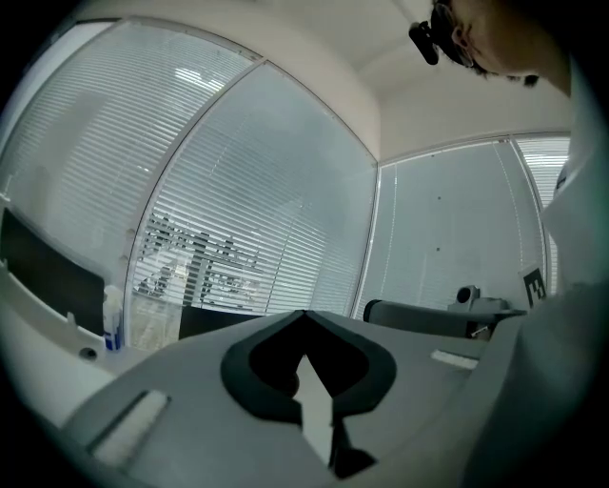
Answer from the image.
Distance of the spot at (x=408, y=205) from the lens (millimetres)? Maybe 897 millimetres.
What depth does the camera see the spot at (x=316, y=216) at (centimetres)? That's 73.4 centimetres.
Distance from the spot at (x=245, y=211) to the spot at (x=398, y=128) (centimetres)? Approximately 168.8 centimetres.
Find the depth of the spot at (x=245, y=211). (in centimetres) Maybe 52.5 centimetres.
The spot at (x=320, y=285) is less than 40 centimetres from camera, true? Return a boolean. False
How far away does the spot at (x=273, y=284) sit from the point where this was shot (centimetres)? 60.0 centimetres, roughly.
